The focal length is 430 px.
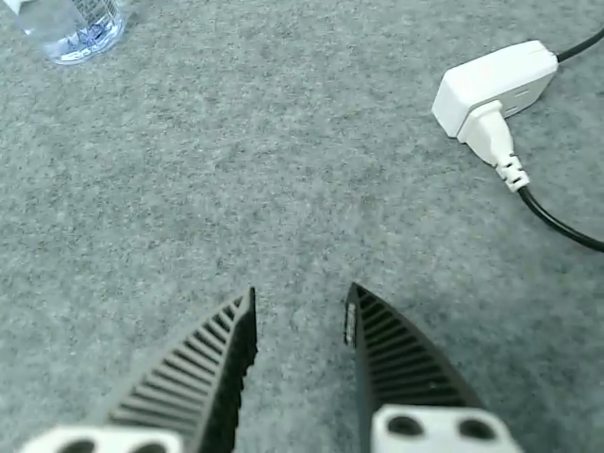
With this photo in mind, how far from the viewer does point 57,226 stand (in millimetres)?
235

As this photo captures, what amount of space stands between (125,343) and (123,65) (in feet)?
0.563

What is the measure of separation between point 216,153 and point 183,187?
0.026 m

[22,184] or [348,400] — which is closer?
[348,400]

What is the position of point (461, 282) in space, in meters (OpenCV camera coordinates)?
(0.072, 0.025, 0.185)

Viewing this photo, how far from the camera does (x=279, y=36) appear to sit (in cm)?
25.9

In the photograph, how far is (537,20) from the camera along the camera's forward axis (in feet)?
0.764

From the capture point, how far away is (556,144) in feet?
0.660

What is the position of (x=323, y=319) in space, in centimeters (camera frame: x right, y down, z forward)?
(1.3, 4.2, 19.0)

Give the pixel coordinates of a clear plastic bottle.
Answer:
(71, 23)

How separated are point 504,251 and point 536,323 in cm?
3.2

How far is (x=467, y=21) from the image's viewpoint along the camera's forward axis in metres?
0.240

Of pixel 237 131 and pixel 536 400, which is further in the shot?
pixel 237 131

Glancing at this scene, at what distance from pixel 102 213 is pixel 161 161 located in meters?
0.042

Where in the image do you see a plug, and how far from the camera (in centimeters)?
(493, 142), 18.7 centimeters

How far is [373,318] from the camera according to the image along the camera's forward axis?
0.112 meters

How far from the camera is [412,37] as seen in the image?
24.2 centimetres

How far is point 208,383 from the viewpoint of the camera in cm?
8.9
